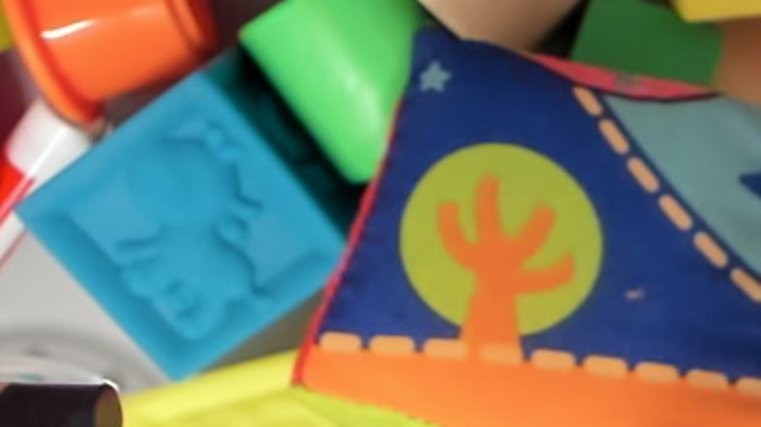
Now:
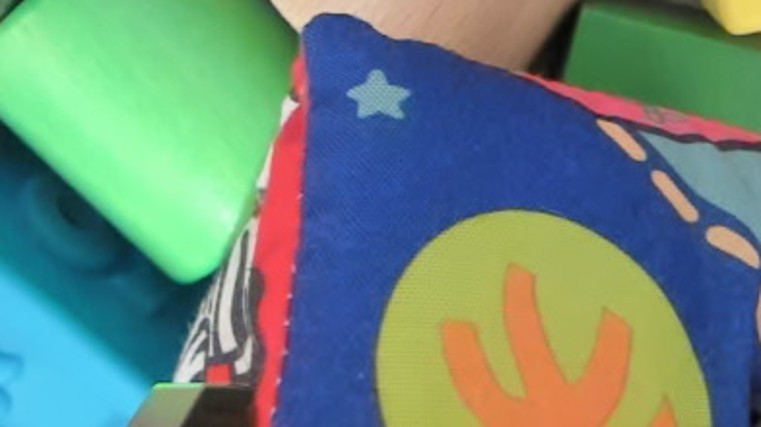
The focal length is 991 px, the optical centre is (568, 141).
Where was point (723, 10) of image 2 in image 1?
[680, 7]
